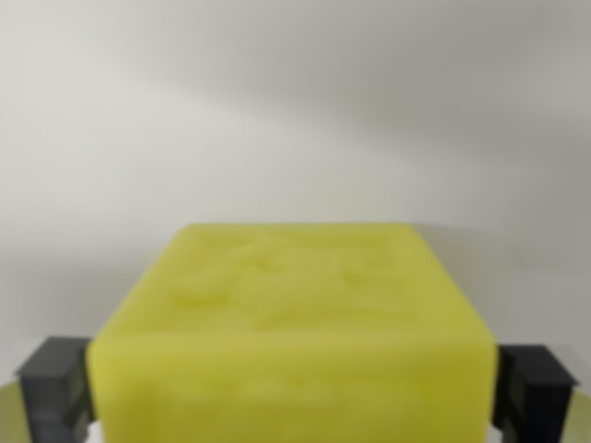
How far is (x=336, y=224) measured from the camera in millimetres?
112

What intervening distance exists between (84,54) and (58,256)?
47 millimetres

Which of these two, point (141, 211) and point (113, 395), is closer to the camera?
point (113, 395)

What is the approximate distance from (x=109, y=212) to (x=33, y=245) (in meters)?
0.020

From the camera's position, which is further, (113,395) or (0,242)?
(0,242)

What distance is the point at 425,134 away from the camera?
10.8cm

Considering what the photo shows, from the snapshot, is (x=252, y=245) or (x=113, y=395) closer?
(x=113, y=395)

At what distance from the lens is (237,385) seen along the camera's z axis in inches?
2.66

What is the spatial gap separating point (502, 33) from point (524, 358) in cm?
6.6

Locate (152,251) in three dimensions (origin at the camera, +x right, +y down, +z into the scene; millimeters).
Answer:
(-34, 7, 116)

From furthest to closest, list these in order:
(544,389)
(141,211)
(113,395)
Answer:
(141,211) → (544,389) → (113,395)

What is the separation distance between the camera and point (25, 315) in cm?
12.0

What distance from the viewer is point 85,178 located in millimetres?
112

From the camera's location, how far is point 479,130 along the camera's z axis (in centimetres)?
10.7

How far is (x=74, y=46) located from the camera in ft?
0.342

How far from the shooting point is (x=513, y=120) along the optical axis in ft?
0.349

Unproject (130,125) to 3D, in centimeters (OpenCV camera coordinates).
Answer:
(-3.6, -2.1, 10.8)

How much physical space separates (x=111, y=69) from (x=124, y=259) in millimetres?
43

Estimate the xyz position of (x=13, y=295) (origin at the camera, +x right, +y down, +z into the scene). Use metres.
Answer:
(-0.068, 0.018, 0.119)

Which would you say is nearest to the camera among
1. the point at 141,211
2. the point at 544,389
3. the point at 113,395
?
the point at 113,395

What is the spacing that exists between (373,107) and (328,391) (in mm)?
63

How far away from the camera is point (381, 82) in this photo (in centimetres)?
10.5
